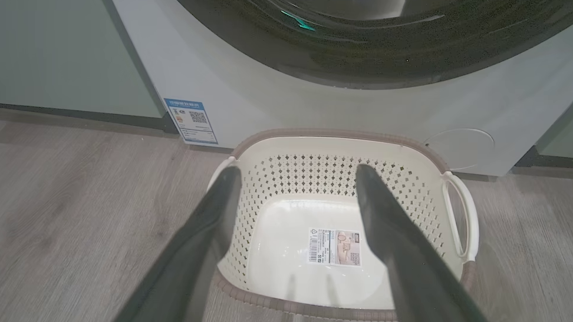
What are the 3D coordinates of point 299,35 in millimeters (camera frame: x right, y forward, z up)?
(15, 327, 144)

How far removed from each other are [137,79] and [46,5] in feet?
0.49

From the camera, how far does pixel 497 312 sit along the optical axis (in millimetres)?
400

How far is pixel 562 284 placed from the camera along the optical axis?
0.41m

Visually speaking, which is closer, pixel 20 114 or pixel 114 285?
pixel 114 285

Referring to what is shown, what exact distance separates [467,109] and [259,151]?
1.039ft

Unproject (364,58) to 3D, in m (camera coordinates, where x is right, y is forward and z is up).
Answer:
(0.090, 0.329, 0.120)

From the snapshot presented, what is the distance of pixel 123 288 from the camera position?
474mm

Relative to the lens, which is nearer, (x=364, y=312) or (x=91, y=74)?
(x=364, y=312)

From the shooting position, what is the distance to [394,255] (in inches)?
2.82

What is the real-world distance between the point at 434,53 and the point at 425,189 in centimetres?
19.8

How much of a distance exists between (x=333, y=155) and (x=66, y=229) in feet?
1.65

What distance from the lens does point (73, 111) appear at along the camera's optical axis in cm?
65.6

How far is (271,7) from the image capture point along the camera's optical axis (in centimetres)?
31.3

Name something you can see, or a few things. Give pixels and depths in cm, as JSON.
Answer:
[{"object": "blue sticker", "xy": [191, 120], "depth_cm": 54.7}, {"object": "cream basket", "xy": [402, 173], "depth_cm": 44.6}, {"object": "washing machine", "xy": [260, 94], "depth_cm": 45.7}]

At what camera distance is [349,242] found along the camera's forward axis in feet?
1.58

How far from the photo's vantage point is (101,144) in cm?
67.8

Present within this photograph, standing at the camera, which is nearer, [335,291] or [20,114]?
[335,291]
